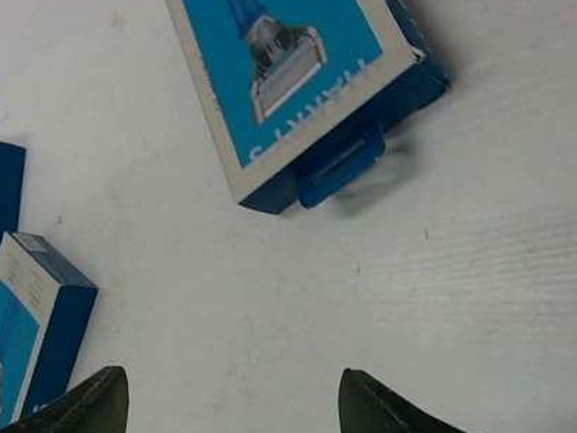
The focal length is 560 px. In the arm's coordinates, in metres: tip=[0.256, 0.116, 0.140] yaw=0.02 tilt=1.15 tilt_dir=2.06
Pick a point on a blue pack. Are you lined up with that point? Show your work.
Blue pack: pixel (308, 53)
Where the gripper would land if lowered straight down: (448, 361)
Offset right in the picture ≈ -0.050 m
Offset up in the picture ≈ 0.148 m
Picture right, in the arm's axes = (cos(yaw), sin(yaw)) = (cos(0.02), sin(0.02)) = (1.000, 0.020)
Picture up, in the arm's axes = (-sin(yaw), cos(yaw)) = (-0.020, 1.000)
Move = offset right × picture right + offset up × picture up = -0.050 × (1.000, 0.020) + 0.148 × (-0.020, 1.000) = (-0.053, 0.147) m
Goal = tip + move = (0.256, 0.116) + (-0.053, 0.147) = (0.203, 0.263) m
Distance to move = √((-0.053)² + 0.147²) = 0.156 m
Lined up (within 0.02 m)? 0.156 ≥ 0.02, so no
